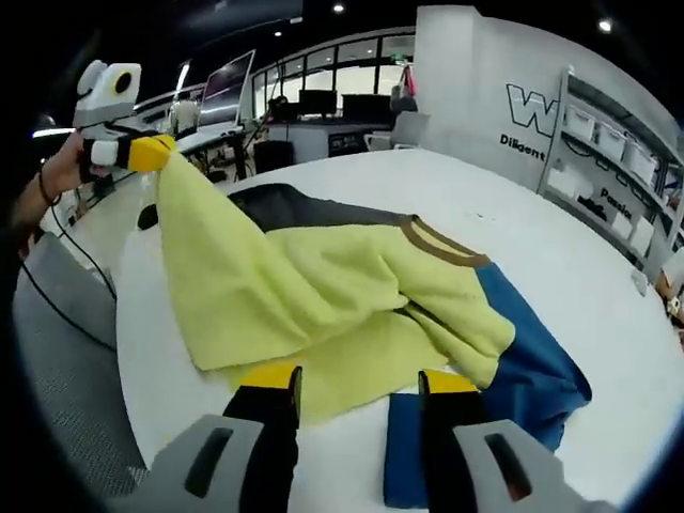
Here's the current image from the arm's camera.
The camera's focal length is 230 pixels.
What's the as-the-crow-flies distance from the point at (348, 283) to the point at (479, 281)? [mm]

163 millimeters

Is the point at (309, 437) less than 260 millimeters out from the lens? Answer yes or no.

yes

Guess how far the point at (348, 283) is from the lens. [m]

0.167 meters

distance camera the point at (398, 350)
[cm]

16.8 centimeters

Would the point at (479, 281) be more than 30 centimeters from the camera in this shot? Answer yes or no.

no

